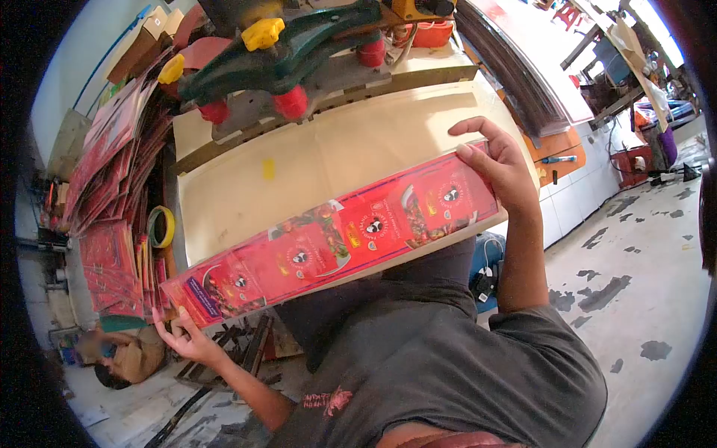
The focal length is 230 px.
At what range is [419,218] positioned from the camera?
11.33 inches

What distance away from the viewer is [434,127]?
354 mm

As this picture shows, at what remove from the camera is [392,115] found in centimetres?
35.8

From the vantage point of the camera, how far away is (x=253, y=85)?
0.635 ft

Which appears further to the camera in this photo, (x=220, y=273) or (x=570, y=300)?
(x=570, y=300)

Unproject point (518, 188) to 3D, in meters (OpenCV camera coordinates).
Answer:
(0.190, -0.037, 0.242)

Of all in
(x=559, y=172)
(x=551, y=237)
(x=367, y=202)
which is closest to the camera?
(x=367, y=202)

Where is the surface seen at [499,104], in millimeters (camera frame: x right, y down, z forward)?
(263, -227, 359)

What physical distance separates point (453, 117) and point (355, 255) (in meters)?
0.290

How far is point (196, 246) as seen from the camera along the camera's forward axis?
34.3 centimetres

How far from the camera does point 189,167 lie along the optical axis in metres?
0.331

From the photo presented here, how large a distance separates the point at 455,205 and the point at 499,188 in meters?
0.064

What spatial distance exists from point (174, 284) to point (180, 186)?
8.24 inches

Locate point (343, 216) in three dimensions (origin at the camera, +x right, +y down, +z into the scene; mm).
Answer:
(-29, -2, 281)

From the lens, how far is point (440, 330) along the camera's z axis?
0.299m

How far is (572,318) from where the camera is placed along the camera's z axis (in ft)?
1.457

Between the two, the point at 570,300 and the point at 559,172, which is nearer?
the point at 559,172

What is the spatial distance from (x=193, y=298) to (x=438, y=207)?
40.6 centimetres

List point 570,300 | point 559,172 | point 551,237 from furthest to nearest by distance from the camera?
point 551,237 → point 570,300 → point 559,172

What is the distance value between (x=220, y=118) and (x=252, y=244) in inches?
6.88

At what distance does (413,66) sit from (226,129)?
13.71 inches

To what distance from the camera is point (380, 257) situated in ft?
0.991

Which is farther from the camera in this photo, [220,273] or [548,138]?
[548,138]
